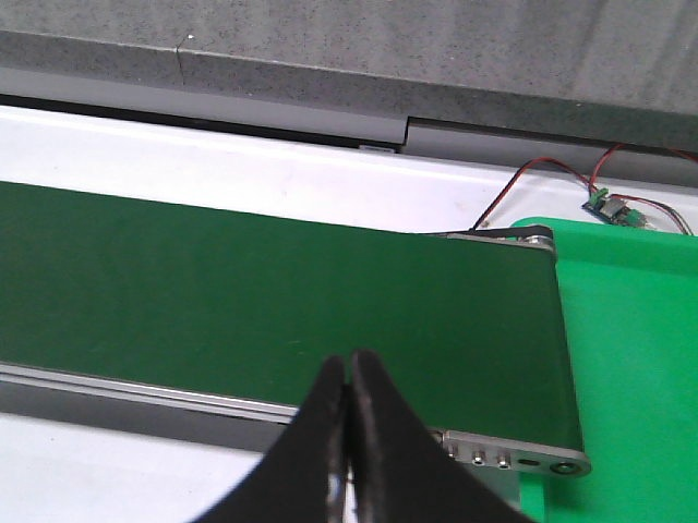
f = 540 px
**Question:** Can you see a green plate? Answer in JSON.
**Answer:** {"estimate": true}

